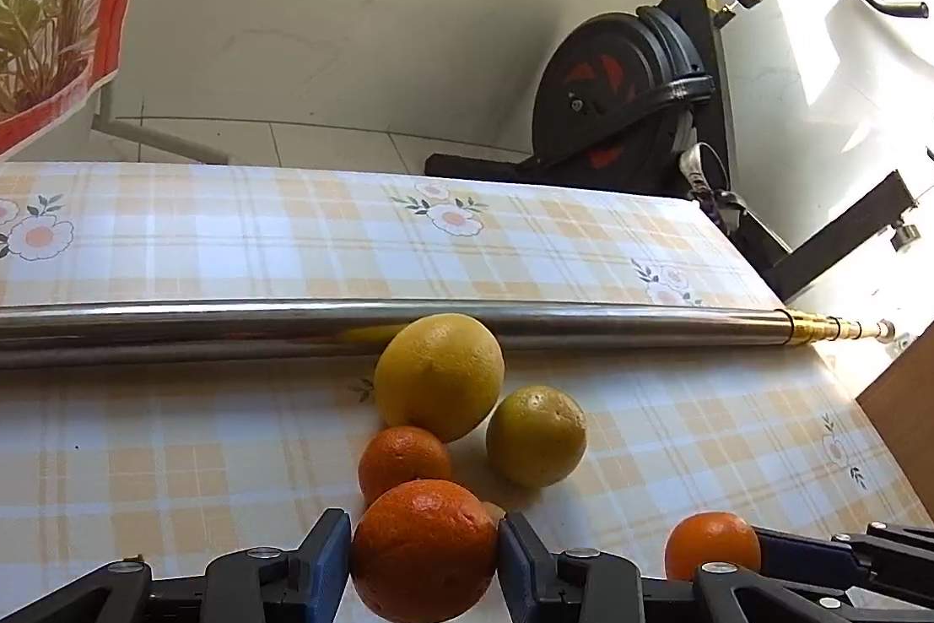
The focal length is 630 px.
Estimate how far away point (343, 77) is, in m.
1.311
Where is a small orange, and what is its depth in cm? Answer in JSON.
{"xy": [424, 545], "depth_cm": 13.3}
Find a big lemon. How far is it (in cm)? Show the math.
Location: (439, 374)
Edges: (381, 356), (499, 392)
Size in pixels = √((499 − 381)² + (392 − 356)²) = 123 px
Real size ≈ 5.3 cm
Depth = focal length × real size ÷ size in pixels = 630 × 5.3 ÷ 123 = 27.1 cm
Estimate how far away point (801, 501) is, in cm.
35.4
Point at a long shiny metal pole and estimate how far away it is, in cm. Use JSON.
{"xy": [35, 336], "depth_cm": 23.1}
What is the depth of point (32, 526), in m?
0.204
